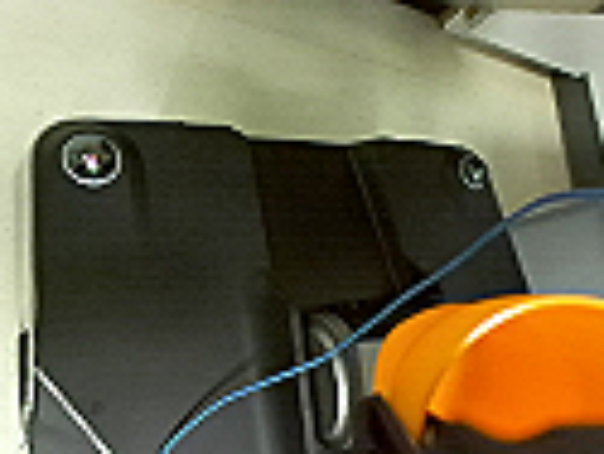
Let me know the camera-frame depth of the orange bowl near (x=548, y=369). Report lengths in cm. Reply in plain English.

The z-distance from the camera to the orange bowl near (x=548, y=369) is 17.1 cm.

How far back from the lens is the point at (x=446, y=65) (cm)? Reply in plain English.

The camera sees the point at (x=446, y=65) at a depth of 114.5 cm.

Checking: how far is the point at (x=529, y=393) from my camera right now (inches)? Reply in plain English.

The point at (x=529, y=393) lies at roughly 6.9 in from the camera.

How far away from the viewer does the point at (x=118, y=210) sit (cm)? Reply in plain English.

Measured from the camera, the point at (x=118, y=210) is 43.3 cm away.

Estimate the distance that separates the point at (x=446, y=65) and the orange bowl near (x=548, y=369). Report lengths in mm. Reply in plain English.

The point at (x=446, y=65) and the orange bowl near (x=548, y=369) are 1124 mm apart.

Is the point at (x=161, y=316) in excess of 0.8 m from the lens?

no

